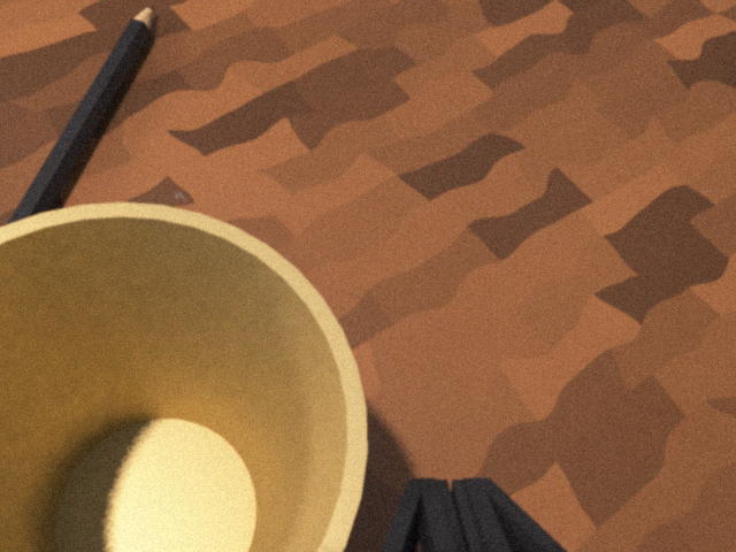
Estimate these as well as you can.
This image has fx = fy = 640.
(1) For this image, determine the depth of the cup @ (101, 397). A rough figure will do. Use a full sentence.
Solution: The z-distance from the camera to the cup @ (101, 397) is 6 inches.
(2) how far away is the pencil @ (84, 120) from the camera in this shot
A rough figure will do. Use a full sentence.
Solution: The pencil @ (84, 120) is at a depth of 8 inches.
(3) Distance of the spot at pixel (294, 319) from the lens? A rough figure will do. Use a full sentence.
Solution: From the lens, the spot at pixel (294, 319) is about 4 inches away.
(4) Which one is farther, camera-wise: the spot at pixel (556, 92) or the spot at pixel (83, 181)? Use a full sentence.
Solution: Out of the spot at pixel (556, 92) and the spot at pixel (83, 181), the one further from the camera is the spot at pixel (556, 92).
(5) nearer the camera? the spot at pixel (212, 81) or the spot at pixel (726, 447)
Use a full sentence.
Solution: Between the spot at pixel (212, 81) and the spot at pixel (726, 447), the one closer to the camera is the spot at pixel (726, 447).
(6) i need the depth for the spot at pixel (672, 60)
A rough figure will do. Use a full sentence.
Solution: The depth at the spot at pixel (672, 60) is 11 inches.
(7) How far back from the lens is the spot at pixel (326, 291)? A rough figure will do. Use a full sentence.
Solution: The spot at pixel (326, 291) has a depth from the camera of 8 inches.
